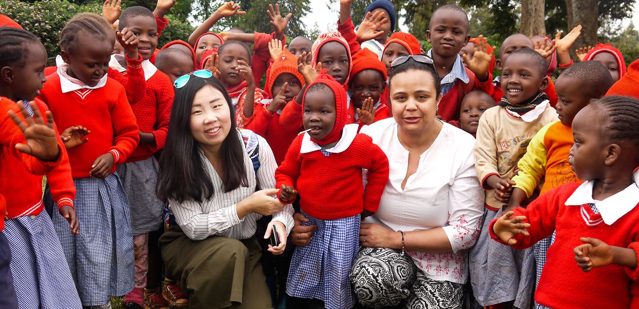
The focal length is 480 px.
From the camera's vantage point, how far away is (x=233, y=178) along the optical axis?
10.4 ft

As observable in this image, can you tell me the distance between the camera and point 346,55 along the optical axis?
14.0 feet

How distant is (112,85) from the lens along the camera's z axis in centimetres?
317

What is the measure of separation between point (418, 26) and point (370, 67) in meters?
14.0

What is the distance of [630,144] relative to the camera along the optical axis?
2.12 metres

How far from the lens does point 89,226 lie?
10.1 feet

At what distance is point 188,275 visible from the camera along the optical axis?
3.00 meters

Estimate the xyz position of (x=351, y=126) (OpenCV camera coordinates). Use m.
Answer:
(0.21, -0.19, 3.18)

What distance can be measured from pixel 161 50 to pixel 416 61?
2.58m

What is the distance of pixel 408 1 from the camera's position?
1784cm

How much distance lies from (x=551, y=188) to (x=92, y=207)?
2.82 meters

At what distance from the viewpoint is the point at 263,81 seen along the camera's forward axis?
11.7 m

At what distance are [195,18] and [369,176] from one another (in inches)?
823

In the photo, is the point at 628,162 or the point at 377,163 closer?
the point at 628,162

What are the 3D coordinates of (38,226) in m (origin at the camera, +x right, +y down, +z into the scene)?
(-1.56, 0.40, 2.67)

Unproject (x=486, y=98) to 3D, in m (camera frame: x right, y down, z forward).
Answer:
(1.29, -0.44, 3.73)

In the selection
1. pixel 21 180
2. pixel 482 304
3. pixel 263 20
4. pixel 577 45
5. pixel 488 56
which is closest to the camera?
pixel 21 180

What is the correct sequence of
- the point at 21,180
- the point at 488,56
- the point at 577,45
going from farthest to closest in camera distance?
the point at 577,45 > the point at 488,56 > the point at 21,180

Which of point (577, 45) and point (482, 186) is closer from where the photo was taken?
point (482, 186)

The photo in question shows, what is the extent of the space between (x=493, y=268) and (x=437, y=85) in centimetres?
121

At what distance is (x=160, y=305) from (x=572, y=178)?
3.02m

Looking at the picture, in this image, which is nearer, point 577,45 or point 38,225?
point 38,225

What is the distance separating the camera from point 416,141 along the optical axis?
10.6 feet
